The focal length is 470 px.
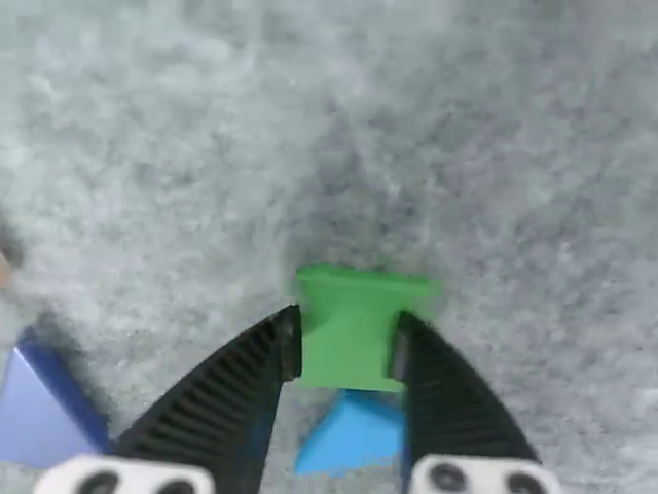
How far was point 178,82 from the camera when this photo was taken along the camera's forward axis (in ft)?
0.329

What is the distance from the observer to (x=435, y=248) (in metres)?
0.113

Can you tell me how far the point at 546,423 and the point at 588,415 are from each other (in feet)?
0.038

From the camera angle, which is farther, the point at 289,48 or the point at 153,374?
the point at 153,374

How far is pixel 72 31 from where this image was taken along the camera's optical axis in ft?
0.318

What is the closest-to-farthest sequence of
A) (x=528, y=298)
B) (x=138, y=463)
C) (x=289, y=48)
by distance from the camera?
(x=138, y=463) < (x=289, y=48) < (x=528, y=298)

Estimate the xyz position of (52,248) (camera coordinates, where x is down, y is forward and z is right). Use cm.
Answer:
(0.2, 12.0, -6.9)

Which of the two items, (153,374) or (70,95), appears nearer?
(70,95)

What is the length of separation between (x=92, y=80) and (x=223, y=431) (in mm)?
78

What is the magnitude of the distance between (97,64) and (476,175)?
8.6 cm

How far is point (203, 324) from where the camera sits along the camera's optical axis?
5.03 inches

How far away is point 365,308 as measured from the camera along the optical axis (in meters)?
0.115

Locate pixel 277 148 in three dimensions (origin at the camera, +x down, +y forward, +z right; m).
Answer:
(-0.021, 0.105, -0.010)

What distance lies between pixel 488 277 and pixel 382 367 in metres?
0.036

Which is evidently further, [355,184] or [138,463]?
[355,184]

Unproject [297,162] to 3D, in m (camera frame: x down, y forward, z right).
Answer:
(-0.018, 0.106, -0.006)

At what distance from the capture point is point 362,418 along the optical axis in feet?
0.429

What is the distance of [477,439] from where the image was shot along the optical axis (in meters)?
0.082

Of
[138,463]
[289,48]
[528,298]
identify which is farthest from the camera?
[528,298]

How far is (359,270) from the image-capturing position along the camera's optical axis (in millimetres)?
116

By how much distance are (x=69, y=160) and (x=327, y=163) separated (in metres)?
0.060

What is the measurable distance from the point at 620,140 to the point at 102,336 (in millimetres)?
138

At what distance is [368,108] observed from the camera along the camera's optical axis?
10.0cm
